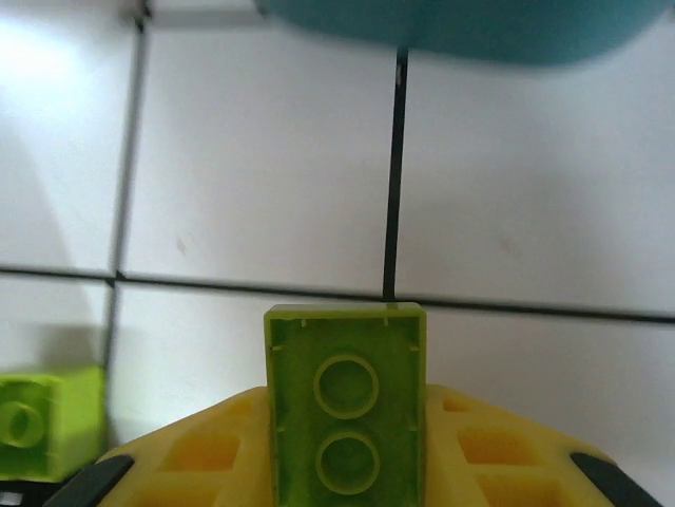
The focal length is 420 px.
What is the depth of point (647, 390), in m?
0.126
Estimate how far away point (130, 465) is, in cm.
6.0
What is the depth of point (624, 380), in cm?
12.7
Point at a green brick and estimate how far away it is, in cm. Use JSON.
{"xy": [53, 412], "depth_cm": 12.9}
